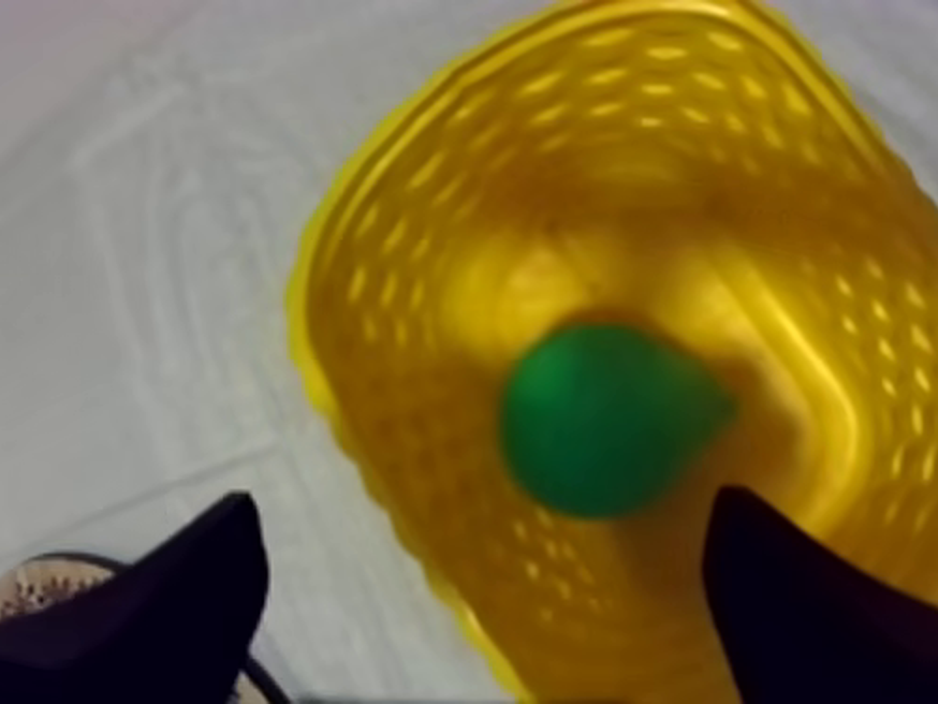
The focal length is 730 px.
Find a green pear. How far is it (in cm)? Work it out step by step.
Pixel: (601, 416)
Edges: (527, 493), (675, 345)
Span in the image = sqrt((675 - 527)^2 + (493 - 345)^2) = 209 px
True span: about 8.4 cm
Depth = focal length * true span / span in the image = 730 * 8.4 / 209 = 29.3 cm
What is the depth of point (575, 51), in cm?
22.0
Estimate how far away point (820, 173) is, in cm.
22.2
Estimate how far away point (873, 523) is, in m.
0.24
